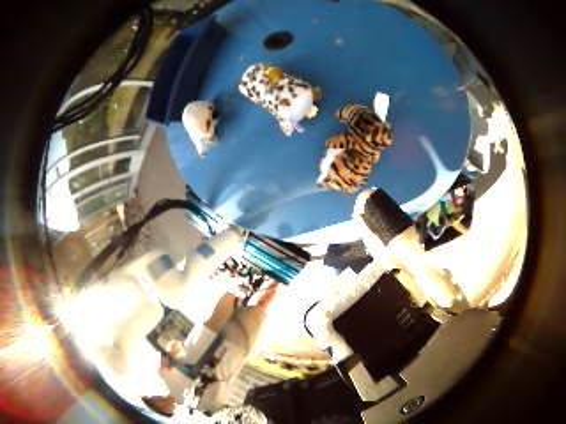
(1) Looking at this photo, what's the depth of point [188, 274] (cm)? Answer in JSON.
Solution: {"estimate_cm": 29.6}
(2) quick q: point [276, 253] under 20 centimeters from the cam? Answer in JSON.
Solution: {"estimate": false}
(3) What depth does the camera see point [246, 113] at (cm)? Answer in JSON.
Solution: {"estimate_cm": 28.2}
